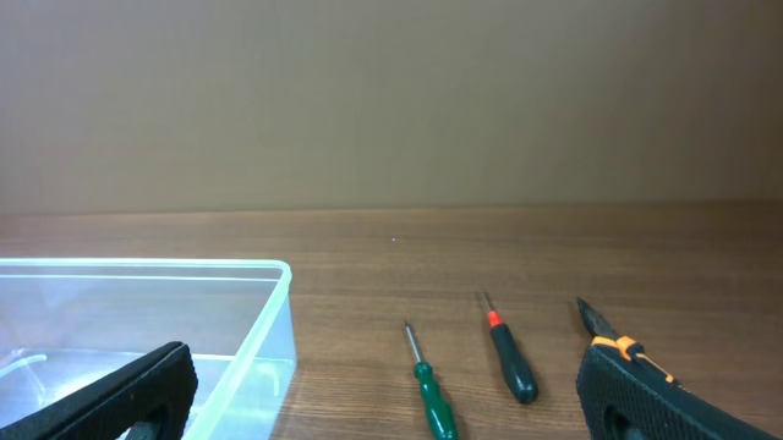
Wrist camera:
Query: The green screwdriver: how far above or below the gripper axis, as the wrist camera sees it in cm? Format: JSON Use signs: + is up.
Result: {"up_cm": -16.8}
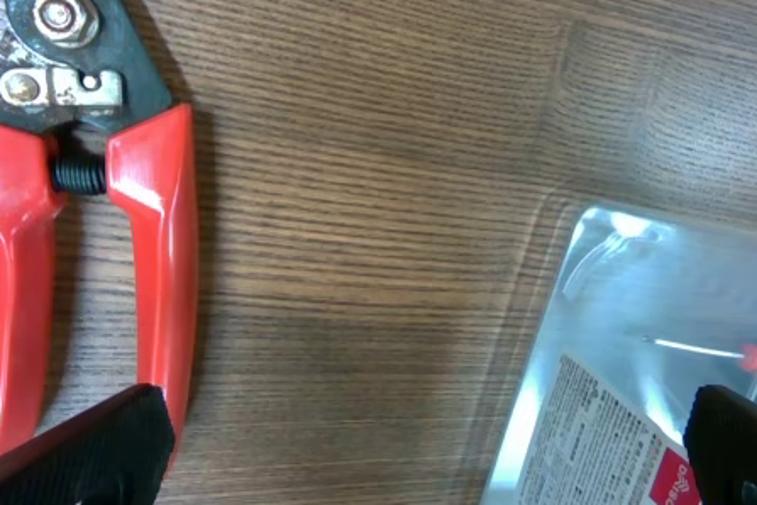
Query: The red pliers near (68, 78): how far above or below the gripper axis, as the wrist camera sees it in cm? Format: JSON Positive means up.
Result: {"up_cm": 4.7}
